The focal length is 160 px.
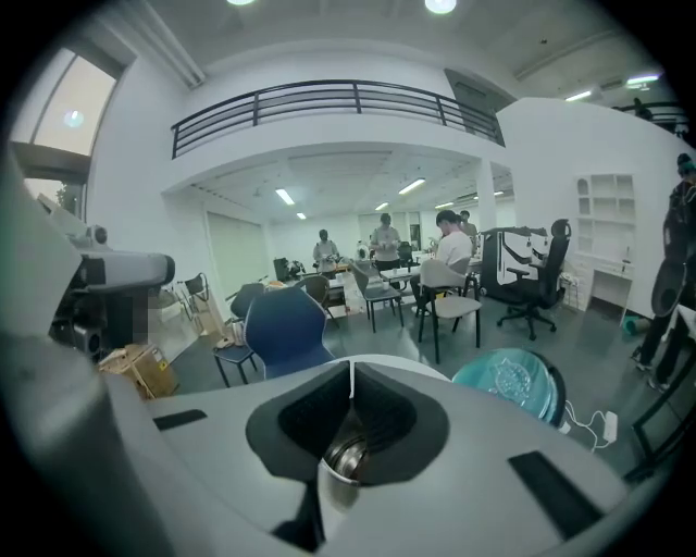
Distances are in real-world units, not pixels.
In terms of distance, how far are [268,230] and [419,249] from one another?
6.675 m

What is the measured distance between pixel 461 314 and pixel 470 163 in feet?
13.442

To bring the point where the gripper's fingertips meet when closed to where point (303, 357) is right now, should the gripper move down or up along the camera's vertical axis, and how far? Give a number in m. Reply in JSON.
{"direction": "down", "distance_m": 0.443}

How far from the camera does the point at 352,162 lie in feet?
9.594

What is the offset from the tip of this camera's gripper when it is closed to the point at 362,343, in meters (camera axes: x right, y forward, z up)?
(0.153, 1.734, -0.666)

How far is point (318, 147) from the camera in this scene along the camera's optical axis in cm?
192.9

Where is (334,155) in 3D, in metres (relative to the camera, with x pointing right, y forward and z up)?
(-0.284, 2.551, 2.289)

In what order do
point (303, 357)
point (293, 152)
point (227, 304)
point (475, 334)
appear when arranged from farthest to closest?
point (227, 304), point (293, 152), point (475, 334), point (303, 357)

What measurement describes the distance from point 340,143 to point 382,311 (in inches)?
101.13

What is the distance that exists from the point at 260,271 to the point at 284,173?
418.3cm

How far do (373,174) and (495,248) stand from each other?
10.137 feet

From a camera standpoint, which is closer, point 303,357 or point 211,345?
point 303,357

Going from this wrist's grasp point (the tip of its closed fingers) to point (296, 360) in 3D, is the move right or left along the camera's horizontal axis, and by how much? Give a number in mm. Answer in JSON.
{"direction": "left", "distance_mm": 339}

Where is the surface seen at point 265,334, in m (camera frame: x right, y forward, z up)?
(-0.499, 0.890, -0.316)

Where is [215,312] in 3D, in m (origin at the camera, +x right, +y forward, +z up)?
(-2.595, 2.643, -0.608)

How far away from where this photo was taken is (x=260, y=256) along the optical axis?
19.875ft

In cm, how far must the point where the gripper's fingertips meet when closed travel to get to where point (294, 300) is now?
93.9

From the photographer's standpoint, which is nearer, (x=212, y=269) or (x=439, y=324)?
(x=439, y=324)

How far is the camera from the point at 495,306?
2094 mm

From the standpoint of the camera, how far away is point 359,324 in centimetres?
225.2

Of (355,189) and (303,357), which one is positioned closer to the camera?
(303,357)

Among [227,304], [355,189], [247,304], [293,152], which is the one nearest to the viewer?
[247,304]

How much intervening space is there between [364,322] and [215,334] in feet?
8.715

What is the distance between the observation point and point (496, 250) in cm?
210.2

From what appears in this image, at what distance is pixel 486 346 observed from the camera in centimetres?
137.4

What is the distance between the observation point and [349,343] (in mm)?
1871

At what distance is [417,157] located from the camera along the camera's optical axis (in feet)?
9.392
